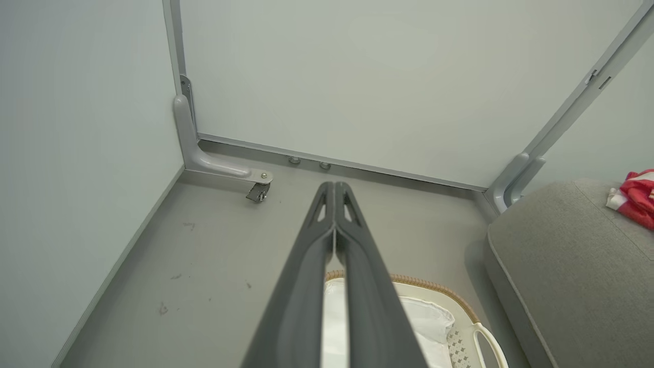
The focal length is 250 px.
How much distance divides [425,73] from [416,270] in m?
0.49

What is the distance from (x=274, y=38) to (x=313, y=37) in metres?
0.09

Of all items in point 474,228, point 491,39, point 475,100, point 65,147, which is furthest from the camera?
point 474,228

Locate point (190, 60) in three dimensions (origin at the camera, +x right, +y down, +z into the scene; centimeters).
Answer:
(-32.1, -26.8, 57.0)

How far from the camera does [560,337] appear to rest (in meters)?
0.41

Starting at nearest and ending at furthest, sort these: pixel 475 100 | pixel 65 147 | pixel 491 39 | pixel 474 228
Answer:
pixel 65 147 → pixel 491 39 → pixel 475 100 → pixel 474 228

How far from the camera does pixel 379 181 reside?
0.87 meters

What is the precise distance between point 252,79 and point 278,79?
0.212 feet

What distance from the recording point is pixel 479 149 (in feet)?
2.44

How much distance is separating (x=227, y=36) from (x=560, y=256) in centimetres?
79.9

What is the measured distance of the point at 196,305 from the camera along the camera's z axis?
46.4cm

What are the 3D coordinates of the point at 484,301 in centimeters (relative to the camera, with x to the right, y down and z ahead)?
(39.2, 31.8, 60.6)

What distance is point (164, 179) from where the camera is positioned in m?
0.52

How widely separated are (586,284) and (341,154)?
1.930 ft

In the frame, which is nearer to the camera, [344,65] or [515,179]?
[344,65]

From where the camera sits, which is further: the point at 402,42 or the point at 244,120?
the point at 244,120

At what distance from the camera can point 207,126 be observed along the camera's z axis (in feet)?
2.25

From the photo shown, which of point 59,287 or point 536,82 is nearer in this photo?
point 59,287

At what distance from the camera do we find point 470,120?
2.235ft

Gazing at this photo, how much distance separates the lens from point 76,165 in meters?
0.29

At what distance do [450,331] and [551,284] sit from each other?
0.690 ft

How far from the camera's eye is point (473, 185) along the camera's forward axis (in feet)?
2.76

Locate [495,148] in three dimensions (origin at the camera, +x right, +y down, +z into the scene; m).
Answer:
(0.509, -0.079, 0.743)
